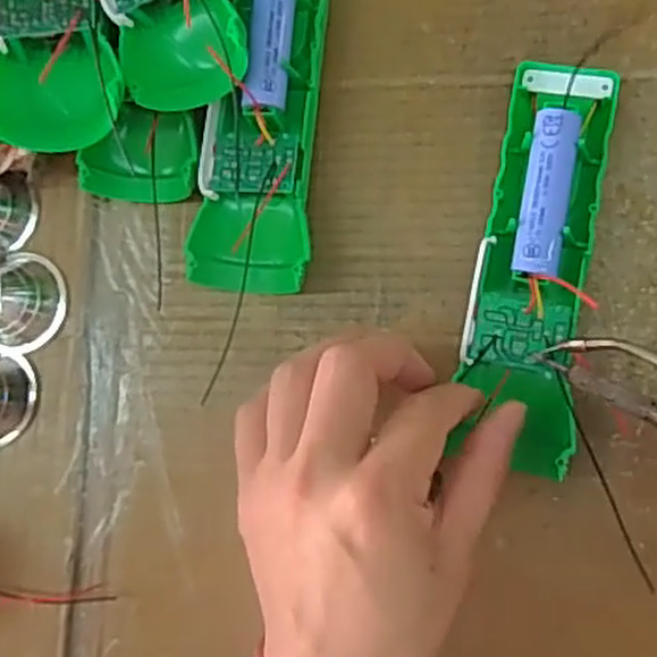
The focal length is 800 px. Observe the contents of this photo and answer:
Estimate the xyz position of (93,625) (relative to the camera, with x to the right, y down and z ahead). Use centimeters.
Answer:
(-9.3, 11.8, 35.6)

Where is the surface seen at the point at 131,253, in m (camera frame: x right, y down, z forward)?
(-0.086, -0.036, 0.368)

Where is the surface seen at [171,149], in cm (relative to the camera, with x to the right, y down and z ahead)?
(-6.6, -8.0, 35.1)

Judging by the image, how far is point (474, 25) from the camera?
332mm

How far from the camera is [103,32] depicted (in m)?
0.314

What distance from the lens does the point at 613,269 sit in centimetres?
31.5

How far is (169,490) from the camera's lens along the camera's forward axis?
35.8 cm

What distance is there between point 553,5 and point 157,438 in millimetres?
252

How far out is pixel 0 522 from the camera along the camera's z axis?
0.364 metres

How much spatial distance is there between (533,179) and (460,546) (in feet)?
0.443

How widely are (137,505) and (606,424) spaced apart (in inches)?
7.80

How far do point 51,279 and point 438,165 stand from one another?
17.8 cm

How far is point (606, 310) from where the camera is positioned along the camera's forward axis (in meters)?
0.315

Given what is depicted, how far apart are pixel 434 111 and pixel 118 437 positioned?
195mm

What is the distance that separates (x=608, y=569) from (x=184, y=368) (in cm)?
19.3

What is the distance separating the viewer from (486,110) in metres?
0.333

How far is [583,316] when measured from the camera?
1.043 feet

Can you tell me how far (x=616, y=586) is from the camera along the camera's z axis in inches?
12.23
